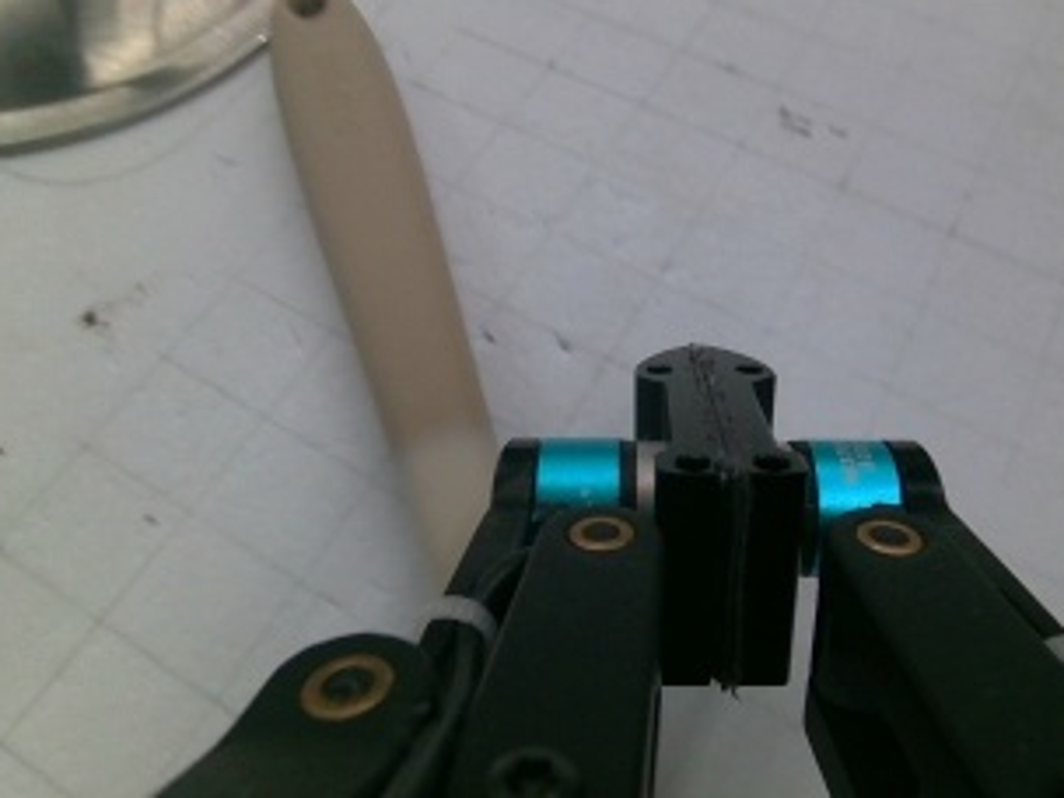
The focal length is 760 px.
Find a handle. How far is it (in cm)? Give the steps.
Pixel: (379, 257)
Opposite edges: (337, 291), (447, 256)
Apparent span = √((447 − 337)² + (291 − 256)²) = 115 px
True span ≈ 2.0 cm
Depth = focal length × true span ÷ apparent span = 760 × 2.0 ÷ 115 = 13.2 cm
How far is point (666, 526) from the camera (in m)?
0.07
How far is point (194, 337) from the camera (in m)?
0.14
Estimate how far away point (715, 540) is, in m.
0.07
